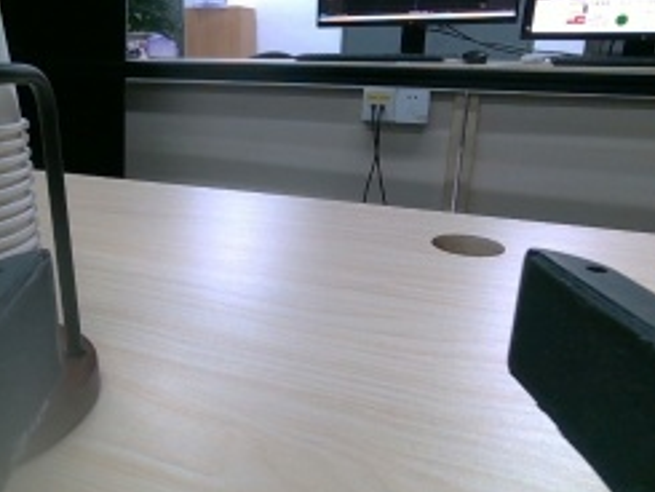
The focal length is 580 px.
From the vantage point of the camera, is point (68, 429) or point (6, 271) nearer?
point (6, 271)

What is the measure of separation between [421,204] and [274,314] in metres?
1.366

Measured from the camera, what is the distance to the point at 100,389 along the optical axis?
0.229m

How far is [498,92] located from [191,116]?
833 millimetres

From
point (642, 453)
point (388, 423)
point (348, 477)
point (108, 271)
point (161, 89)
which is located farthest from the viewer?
point (161, 89)

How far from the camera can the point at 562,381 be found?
0.305 ft

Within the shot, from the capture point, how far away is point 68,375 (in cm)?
21.8

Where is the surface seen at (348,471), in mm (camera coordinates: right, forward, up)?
(6, 199, -76)

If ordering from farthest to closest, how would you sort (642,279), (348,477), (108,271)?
(642,279) > (108,271) > (348,477)

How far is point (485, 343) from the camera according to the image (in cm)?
29.3

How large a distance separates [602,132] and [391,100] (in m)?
0.495

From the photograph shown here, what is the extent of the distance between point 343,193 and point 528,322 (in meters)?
1.567

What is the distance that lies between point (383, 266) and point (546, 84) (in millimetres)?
1187

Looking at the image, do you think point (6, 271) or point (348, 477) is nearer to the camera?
point (6, 271)

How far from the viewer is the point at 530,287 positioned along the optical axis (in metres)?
0.100

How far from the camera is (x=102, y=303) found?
305 millimetres

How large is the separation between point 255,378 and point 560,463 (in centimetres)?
11.6

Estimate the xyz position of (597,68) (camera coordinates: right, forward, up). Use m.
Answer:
(0.578, 1.367, 0.388)

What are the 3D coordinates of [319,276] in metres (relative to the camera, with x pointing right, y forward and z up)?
(-0.006, 0.359, -0.019)

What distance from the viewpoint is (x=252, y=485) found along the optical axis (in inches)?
7.41

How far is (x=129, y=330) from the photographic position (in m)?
0.277

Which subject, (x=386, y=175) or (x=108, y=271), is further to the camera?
(x=386, y=175)

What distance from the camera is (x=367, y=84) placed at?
1.517m
